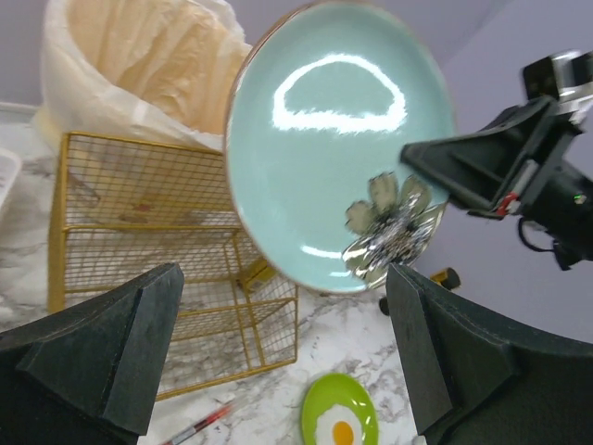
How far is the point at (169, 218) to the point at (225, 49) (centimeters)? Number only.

24.2

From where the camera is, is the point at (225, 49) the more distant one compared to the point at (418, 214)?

yes

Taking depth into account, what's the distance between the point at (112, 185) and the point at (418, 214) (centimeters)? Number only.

33.0

